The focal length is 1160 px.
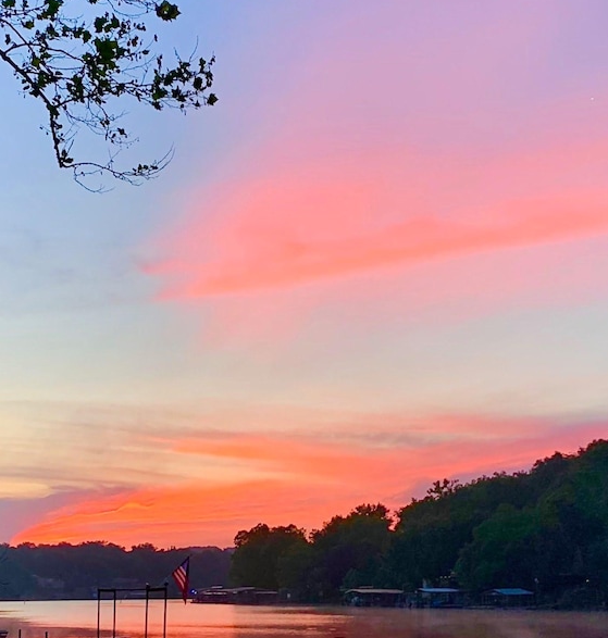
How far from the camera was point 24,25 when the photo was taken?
1057 centimetres

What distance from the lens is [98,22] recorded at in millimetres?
10551

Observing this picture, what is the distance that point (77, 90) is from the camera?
1059 cm

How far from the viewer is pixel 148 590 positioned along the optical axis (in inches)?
2117
